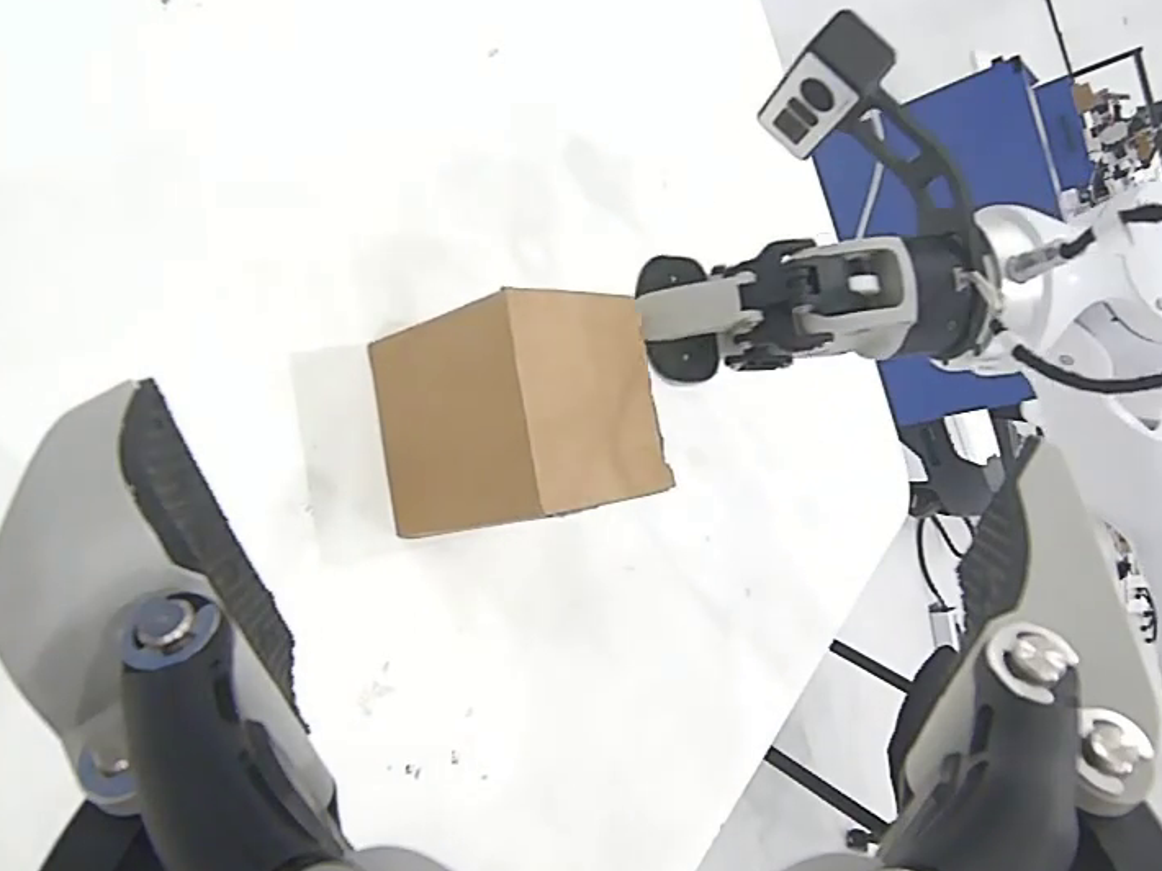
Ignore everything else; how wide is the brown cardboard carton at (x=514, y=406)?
4.3 in

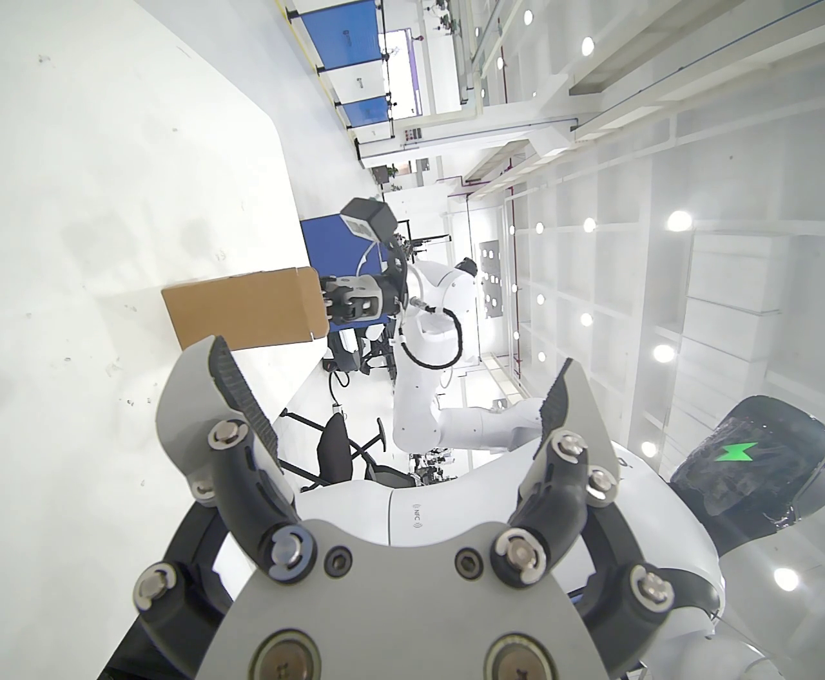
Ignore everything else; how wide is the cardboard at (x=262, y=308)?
3.2 in

